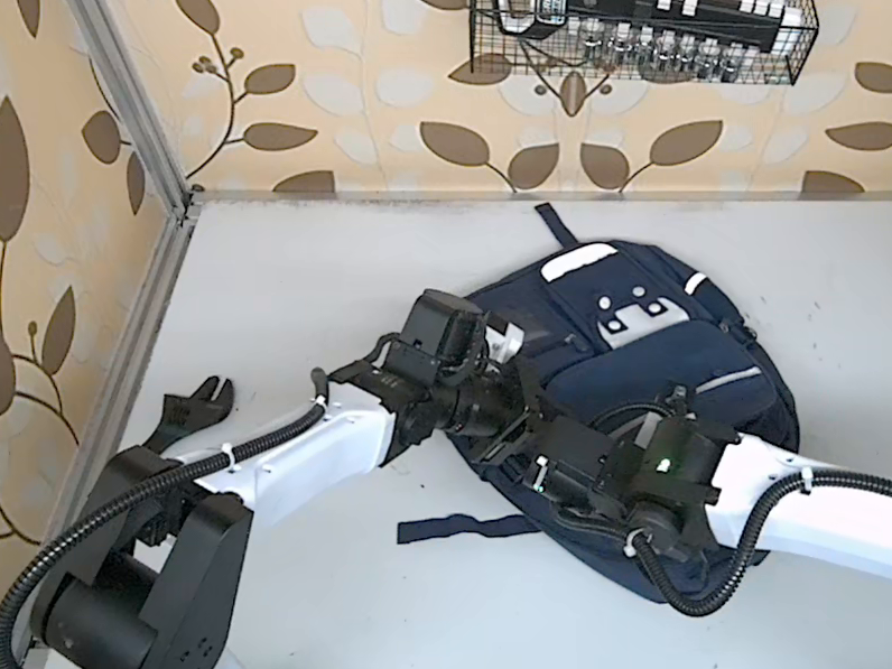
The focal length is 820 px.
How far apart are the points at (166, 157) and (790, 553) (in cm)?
103.0
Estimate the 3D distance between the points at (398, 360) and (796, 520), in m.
0.354
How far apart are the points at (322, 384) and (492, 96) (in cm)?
62.0
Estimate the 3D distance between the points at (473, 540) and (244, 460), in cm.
43.6
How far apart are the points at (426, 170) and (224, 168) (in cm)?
30.4
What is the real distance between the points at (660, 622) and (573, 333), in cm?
32.7
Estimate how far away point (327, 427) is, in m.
0.587
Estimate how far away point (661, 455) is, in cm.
57.3
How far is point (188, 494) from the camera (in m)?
0.492
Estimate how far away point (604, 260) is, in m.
1.073
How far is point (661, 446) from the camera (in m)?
0.582
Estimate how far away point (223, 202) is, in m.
1.237
